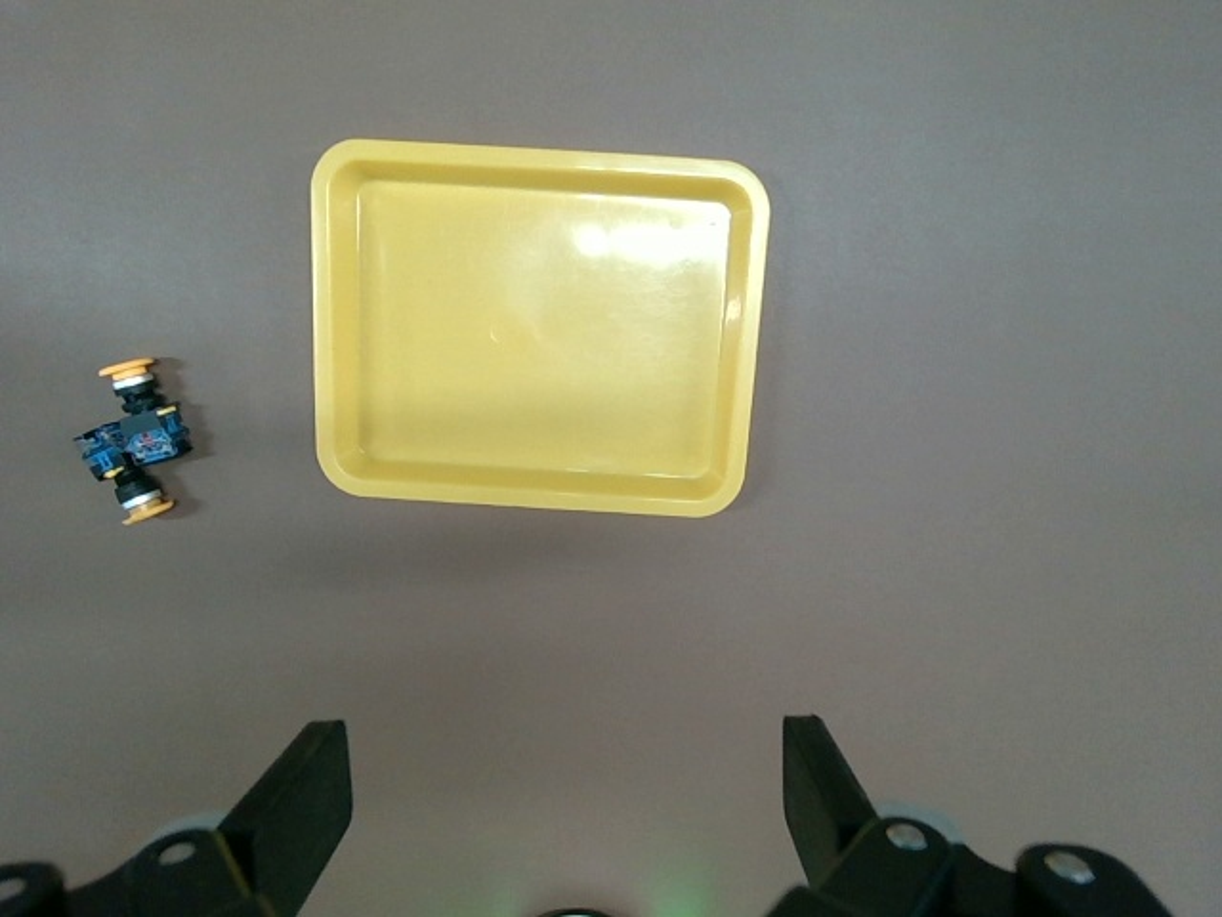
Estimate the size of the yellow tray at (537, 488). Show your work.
Physical size ≈ 33.1 cm
Opposite edges: (313, 315), (757, 342)
Size in pixels = √((757 - 313)² + (342 - 315)²) = 445 px
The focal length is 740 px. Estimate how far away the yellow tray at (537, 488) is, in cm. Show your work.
Distance from the camera = focal length · physical size / size in pixels = 740 · 33.1 / 445 = 55.0 cm
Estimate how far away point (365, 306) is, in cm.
57.4
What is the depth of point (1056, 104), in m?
0.531
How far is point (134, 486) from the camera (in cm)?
57.9
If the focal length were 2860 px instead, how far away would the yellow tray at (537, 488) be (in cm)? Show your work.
Distance from the camera = focal length · physical size / size in pixels = 2860 · 33.1 / 445 = 212.7 cm
